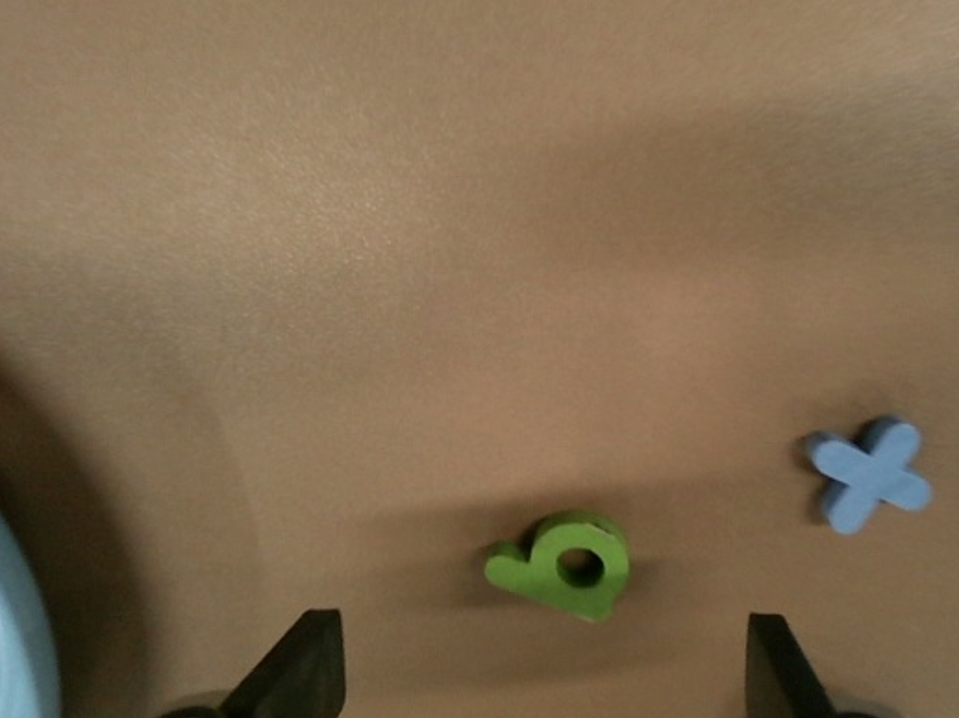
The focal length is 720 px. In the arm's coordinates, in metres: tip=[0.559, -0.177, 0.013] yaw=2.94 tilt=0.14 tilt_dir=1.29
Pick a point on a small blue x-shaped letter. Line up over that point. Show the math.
Small blue x-shaped letter: pixel (869, 470)
Spot straight below the gripper: (549, 611)
Error right in the image ≈ 0.074 m
Error up in the image ≈ 0.041 m
Image right, in the arm's axes = (cos(yaw), sin(yaw)) = (cos(2.94), sin(2.94)) = (-0.980, 0.200)
Image up, in the arm's axes = (-sin(yaw), cos(yaw)) = (-0.200, -0.980)
Move = error right · image right + error up · image up = 0.074 · (-0.980, 0.200) + 0.041 · (-0.200, -0.980) = (-0.081, -0.025) m
New position = tip + move = (0.559, -0.177) + (-0.081, -0.025) = (0.478, -0.202) m
Length of the move = √((-0.081)² + (-0.025)²) = 0.085 m
Already lined up (within 0.02 m)? 0.085 ≥ 0.02, so no
